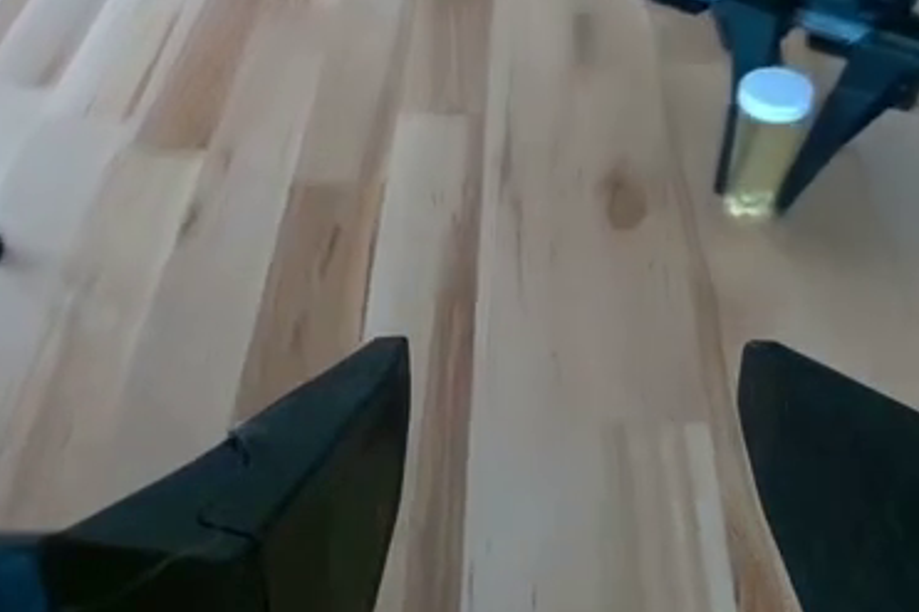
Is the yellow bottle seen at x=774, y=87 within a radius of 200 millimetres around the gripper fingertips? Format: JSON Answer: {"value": false}
